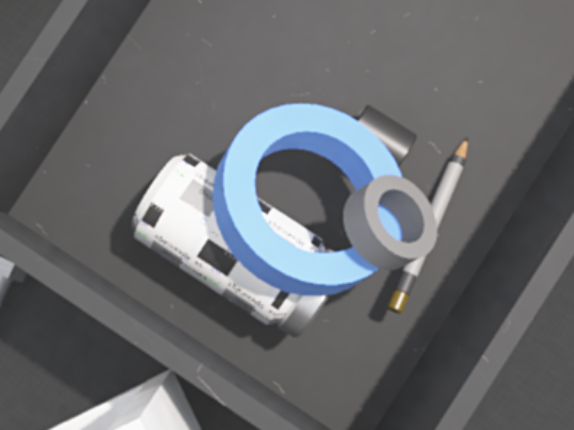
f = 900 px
If I'm looking through this camera, how far away is the spot at (x=373, y=174)? Answer in m. Answer: Depth: 0.537 m.
Does the spot at (x=326, y=194) sit beyond the 0.4 m mark from the camera? (yes/no) Answer: Yes
What distance is the spot at (x=167, y=301) from the camera at? Answer in m. Answer: 0.585 m, roughly.
please estimate depth for the spot at (x=338, y=242)
Answer in m. Answer: About 0.595 m from the camera.
Distance, the spot at (x=326, y=194) to the spot at (x=190, y=49)? Answer in m. Answer: About 0.133 m.
how far is it the spot at (x=405, y=349) to the spot at (x=247, y=120)
Answer in m. Answer: They're about 0.181 m apart.
